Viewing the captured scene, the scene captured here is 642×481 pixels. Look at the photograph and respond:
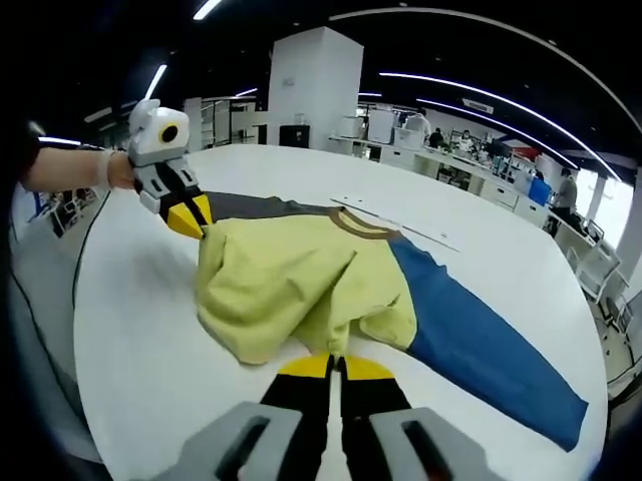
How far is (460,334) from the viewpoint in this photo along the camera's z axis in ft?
0.614

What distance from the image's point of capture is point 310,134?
7.734 feet

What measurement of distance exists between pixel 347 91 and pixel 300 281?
330.8 centimetres

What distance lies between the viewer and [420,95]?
13.828ft

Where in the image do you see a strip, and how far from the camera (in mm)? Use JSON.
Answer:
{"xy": [401, 225], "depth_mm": 387}

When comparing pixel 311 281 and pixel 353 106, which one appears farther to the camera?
pixel 353 106

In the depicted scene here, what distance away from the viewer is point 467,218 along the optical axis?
481mm

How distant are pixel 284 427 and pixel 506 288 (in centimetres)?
36.1

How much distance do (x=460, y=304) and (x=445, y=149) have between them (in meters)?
5.354

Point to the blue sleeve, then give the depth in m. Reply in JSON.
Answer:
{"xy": [482, 351], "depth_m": 0.168}

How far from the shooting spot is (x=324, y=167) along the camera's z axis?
732 millimetres

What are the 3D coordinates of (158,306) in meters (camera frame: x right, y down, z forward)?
(-0.199, 0.058, 0.177)

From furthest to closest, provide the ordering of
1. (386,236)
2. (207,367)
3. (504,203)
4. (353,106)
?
(353,106) → (504,203) → (386,236) → (207,367)

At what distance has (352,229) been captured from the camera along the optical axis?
1.119 ft

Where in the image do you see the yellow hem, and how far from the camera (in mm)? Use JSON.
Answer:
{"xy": [291, 281], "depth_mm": 174}

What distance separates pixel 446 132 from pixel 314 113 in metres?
4.581

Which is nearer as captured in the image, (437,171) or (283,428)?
(283,428)

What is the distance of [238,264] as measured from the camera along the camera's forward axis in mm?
199

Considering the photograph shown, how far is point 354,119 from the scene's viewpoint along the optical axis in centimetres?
211.2

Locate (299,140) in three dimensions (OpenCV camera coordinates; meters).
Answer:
(-0.423, -1.452, 2.370)
